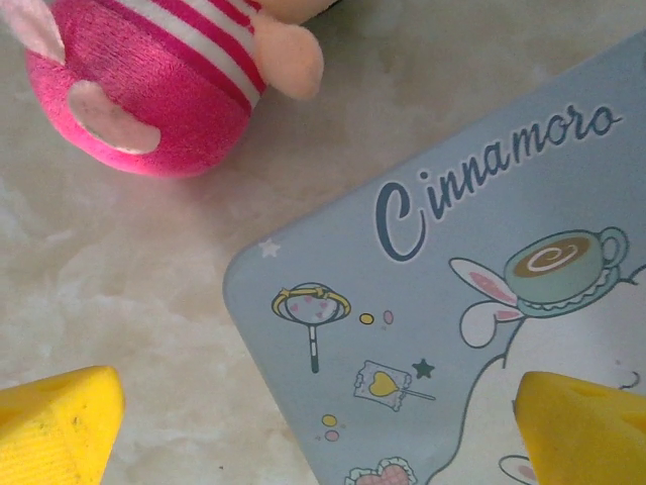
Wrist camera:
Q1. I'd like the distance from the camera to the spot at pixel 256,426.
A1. approx. 18.5 centimeters

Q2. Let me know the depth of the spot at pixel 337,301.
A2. approx. 11.4 centimeters

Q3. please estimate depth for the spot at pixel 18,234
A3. approx. 19.6 centimeters

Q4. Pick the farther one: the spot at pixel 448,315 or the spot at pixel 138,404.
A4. the spot at pixel 138,404

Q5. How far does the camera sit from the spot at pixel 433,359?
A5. approx. 11.3 centimeters

